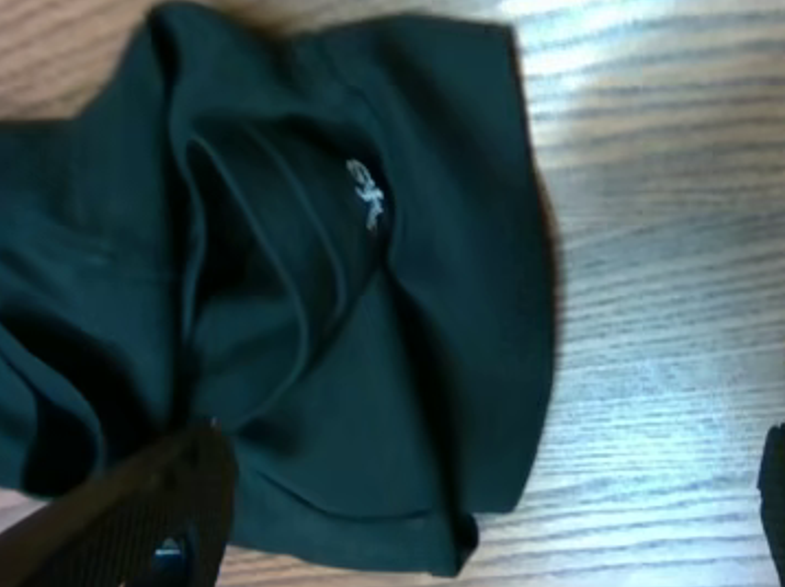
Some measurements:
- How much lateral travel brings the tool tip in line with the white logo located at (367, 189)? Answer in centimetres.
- For the white logo located at (367, 189): 3.8 cm left.
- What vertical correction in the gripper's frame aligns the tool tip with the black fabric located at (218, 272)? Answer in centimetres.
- The gripper's vertical error to the black fabric located at (218, 272), expressed in its own frame, is 4.6 cm down.
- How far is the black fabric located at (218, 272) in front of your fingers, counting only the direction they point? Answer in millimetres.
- Roughly 124 mm ahead of the tips.
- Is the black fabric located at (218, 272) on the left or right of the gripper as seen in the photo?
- Left for the black fabric located at (218, 272).
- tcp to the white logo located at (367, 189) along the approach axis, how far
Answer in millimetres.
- 118 mm.
